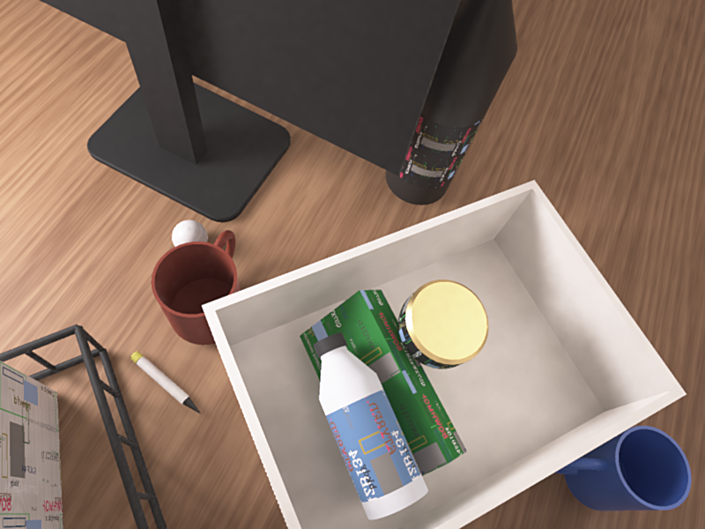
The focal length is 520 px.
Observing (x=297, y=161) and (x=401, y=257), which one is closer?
(x=401, y=257)

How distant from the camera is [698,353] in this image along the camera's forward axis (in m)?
0.648

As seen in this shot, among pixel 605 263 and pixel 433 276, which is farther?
pixel 605 263

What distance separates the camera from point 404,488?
0.433 meters

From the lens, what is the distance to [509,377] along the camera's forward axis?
0.601 meters

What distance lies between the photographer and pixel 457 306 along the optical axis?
1.673 feet

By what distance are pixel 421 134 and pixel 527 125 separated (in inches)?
10.98

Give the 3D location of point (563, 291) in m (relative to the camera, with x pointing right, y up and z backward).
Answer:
(0.239, -0.030, -0.589)

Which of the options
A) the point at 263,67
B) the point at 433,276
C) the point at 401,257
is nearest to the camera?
the point at 263,67

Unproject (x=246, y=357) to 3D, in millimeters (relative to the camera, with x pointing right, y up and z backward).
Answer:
(-117, -102, -573)

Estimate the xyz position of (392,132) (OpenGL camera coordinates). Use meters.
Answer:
(0.038, 0.123, -0.488)

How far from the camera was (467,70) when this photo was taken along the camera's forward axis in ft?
1.587

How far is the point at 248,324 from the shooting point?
0.543 meters

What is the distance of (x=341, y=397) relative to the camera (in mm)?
454

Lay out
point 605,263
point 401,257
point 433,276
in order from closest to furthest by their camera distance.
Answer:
1. point 401,257
2. point 433,276
3. point 605,263

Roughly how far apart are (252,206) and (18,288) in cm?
27.7

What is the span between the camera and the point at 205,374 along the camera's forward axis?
563 mm

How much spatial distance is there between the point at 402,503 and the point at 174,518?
229 millimetres

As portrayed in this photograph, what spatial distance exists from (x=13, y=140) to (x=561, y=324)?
2.340 feet

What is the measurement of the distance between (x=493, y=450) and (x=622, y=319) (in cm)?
19.2

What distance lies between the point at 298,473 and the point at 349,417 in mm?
125

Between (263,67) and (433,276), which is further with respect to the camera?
(433,276)

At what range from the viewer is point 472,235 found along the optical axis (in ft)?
2.057
